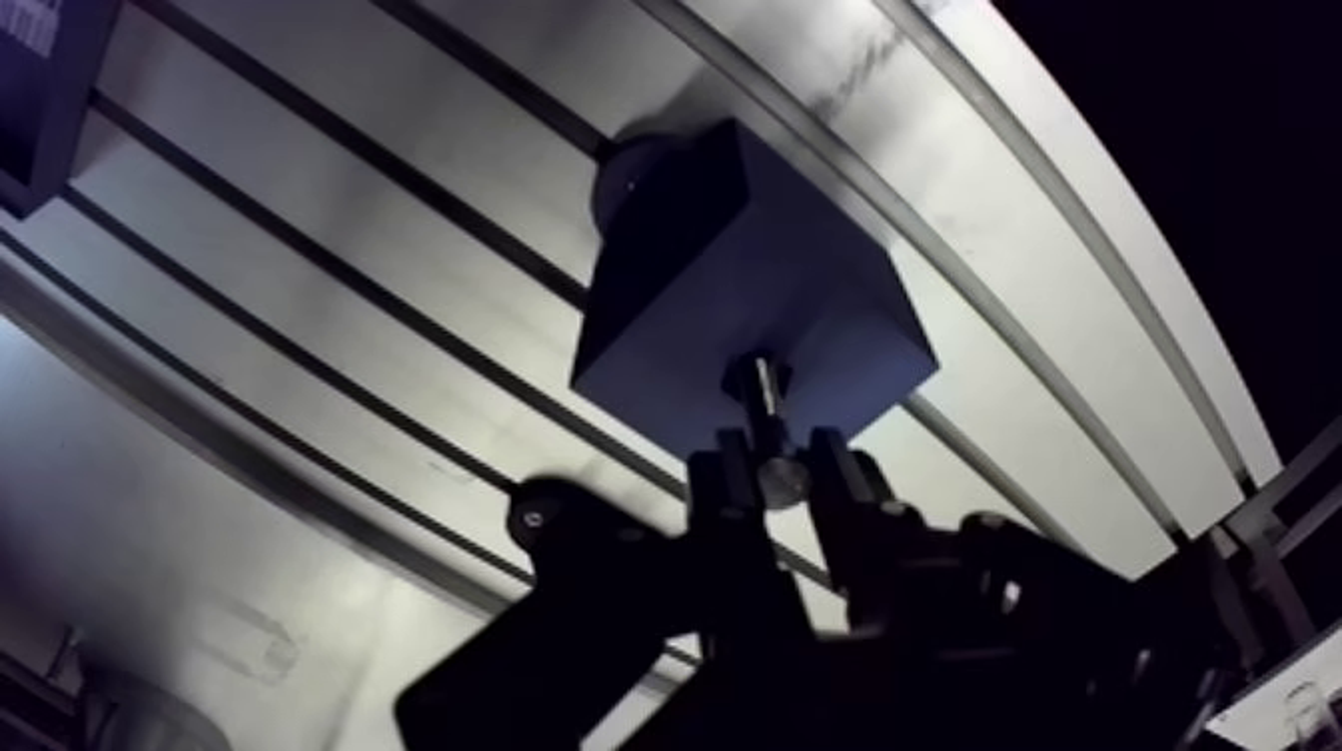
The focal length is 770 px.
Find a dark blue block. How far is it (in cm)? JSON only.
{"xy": [743, 272], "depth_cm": 18.8}
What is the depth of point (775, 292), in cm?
19.1
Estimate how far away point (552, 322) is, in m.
0.284
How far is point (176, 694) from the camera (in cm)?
48.7
